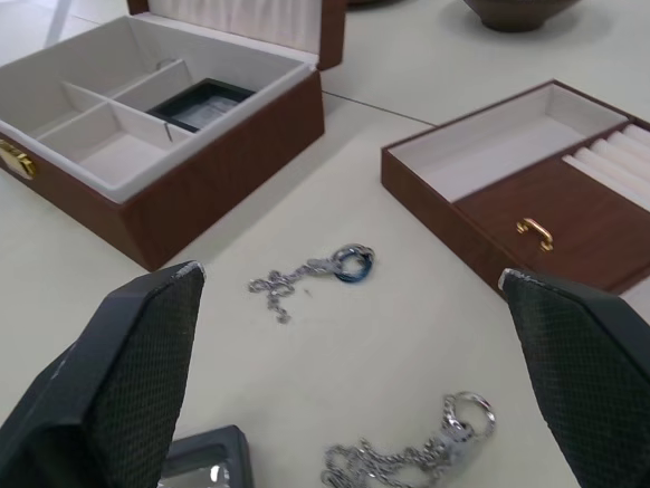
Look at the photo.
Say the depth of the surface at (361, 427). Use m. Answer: The surface at (361, 427) sits about 0.180 m away.
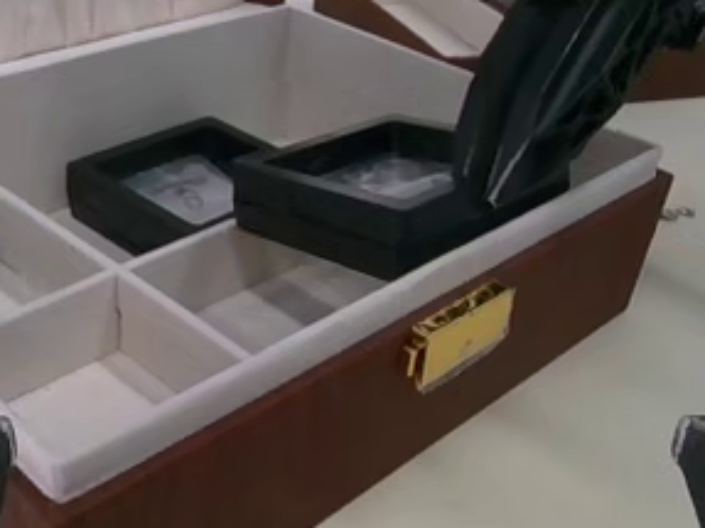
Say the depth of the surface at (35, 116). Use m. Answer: The surface at (35, 116) sits about 0.325 m away.
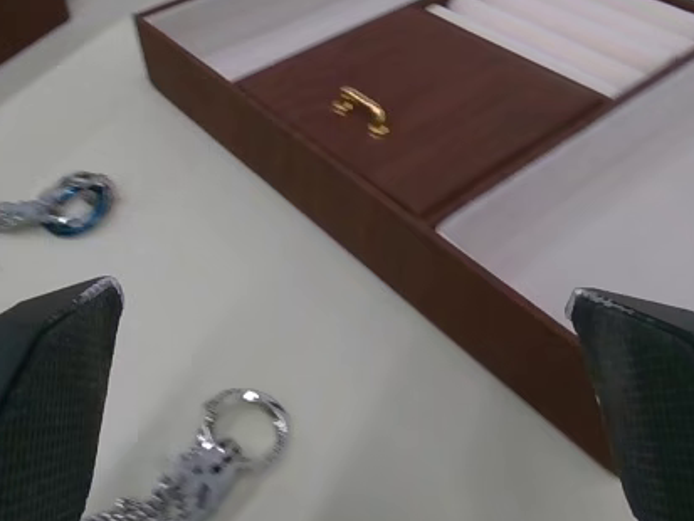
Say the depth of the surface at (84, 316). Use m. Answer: The surface at (84, 316) sits about 0.084 m away.
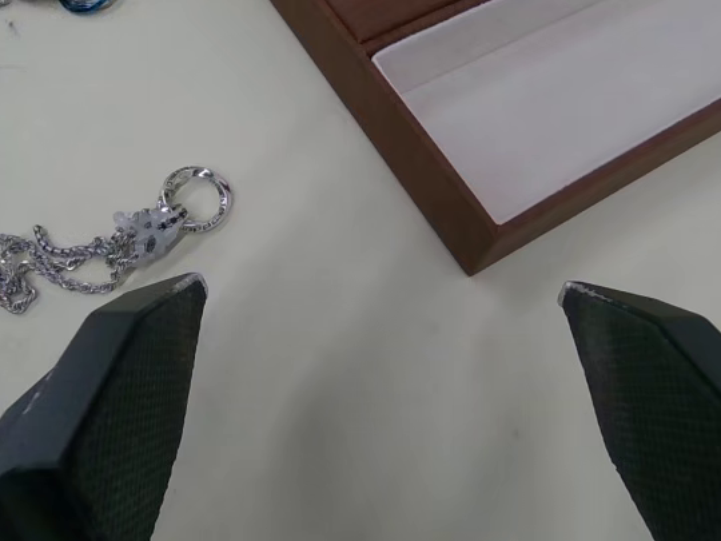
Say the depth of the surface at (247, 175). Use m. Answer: The surface at (247, 175) sits about 0.155 m away.
